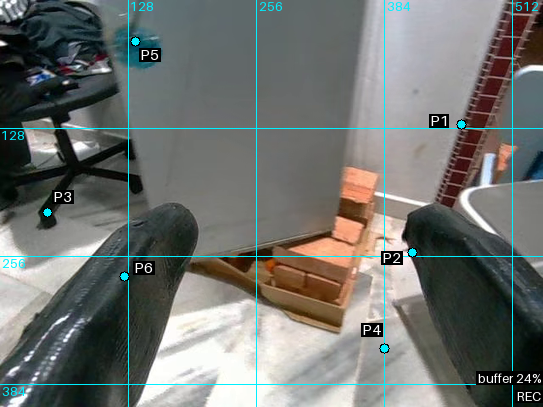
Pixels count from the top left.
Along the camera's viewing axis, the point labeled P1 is 1.017 meters out.
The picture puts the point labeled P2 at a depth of 0.100 meters.
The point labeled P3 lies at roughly 1.204 meters from the camera.
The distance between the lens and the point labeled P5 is 0.526 meters.
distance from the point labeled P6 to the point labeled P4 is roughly 0.935 meters
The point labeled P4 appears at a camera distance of 0.866 meters.
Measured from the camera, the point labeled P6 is 0.064 meters away.
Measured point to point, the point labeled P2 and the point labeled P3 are 1.383 meters apart.
